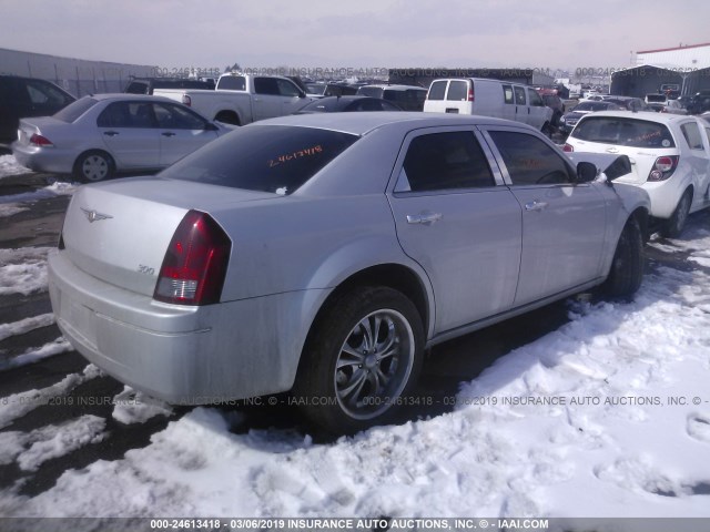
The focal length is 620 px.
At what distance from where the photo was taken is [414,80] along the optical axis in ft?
108

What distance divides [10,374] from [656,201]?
7455 mm

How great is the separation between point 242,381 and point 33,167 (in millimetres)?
8962

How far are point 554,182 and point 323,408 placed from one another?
2621 millimetres

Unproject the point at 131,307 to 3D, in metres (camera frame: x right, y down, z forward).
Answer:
(-1.00, 0.19, 2.79)

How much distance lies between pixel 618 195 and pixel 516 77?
30.0 m

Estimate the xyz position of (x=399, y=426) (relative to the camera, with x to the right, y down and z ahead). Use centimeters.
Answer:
(24, 87, 338)

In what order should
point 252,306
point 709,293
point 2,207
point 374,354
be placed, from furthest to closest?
point 2,207
point 709,293
point 374,354
point 252,306

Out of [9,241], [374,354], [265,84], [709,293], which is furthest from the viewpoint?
[265,84]

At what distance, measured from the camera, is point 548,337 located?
4.69 meters

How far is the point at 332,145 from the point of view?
11.6 ft

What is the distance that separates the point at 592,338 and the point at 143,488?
333cm

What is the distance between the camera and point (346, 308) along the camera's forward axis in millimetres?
3123

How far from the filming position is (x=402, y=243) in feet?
11.1

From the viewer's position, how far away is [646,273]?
6.71 meters

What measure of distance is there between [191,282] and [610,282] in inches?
162

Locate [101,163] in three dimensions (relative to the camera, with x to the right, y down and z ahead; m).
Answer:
(-4.31, -1.75, 10.62)

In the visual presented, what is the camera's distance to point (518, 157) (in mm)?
4418

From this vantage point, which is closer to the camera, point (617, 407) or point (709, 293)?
point (617, 407)

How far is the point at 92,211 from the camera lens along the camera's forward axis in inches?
127

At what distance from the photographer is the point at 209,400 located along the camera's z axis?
2.85 meters

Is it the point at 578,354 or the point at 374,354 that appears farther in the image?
the point at 578,354

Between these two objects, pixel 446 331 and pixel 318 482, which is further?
pixel 446 331
